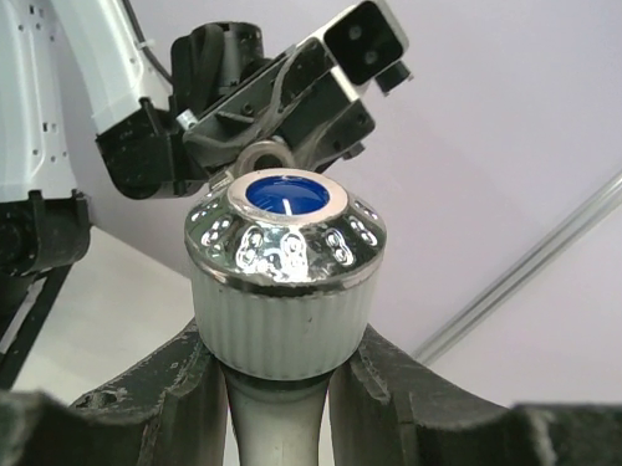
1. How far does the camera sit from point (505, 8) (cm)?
73 cm
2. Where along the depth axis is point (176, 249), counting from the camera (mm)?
849 mm
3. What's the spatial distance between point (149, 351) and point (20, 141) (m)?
0.30 m
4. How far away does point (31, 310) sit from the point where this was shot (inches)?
21 in
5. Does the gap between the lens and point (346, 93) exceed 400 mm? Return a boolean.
false
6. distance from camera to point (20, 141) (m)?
0.42 m
